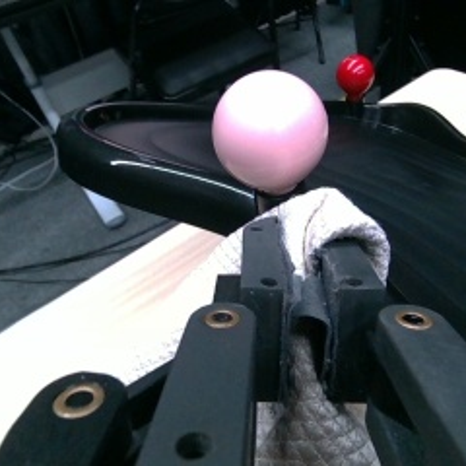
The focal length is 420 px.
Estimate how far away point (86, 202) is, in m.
1.54
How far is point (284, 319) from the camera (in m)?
0.08
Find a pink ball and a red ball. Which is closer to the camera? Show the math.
Pink ball: pixel (268, 131), depth ~ 9.9 cm
Red ball: pixel (354, 72), depth ~ 34.6 cm
Depths: 9.9 < 34.6
Closer: pink ball
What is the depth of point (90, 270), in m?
1.31
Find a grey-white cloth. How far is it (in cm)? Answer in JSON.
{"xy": [331, 218], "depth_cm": 10.1}
